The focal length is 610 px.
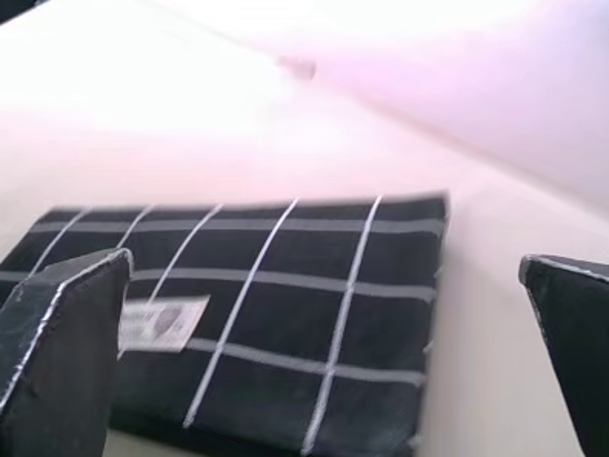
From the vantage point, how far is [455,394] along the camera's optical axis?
18.7 cm

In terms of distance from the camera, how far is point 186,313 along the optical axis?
0.224 meters

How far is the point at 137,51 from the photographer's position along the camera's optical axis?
0.451 meters

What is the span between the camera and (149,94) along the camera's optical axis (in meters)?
0.394

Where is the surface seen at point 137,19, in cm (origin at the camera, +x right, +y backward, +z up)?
(-14.1, -49.8, 17.6)

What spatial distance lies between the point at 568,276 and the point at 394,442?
0.100 metres

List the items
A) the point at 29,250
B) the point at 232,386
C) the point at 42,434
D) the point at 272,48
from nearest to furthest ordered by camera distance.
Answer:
the point at 42,434 → the point at 232,386 → the point at 29,250 → the point at 272,48

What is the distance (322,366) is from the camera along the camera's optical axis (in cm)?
19.8

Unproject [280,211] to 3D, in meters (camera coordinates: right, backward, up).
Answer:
(-0.010, -0.260, 0.007)

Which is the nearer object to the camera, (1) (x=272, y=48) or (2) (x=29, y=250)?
(2) (x=29, y=250)

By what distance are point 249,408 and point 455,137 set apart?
156 millimetres

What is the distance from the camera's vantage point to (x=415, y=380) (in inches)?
7.41

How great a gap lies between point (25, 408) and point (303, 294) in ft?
0.531

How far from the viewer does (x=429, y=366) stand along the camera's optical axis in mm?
195

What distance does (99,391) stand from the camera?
82mm

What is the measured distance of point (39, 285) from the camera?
0.249 feet

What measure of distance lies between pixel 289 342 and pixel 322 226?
0.057 meters

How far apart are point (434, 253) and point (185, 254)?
0.099 metres

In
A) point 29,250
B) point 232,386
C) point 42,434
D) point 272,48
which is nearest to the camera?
point 42,434

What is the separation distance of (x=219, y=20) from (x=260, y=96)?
134mm

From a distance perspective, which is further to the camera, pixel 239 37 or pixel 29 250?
pixel 239 37

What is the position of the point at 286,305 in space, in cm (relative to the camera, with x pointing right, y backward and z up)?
(-0.6, -21.8, -2.7)
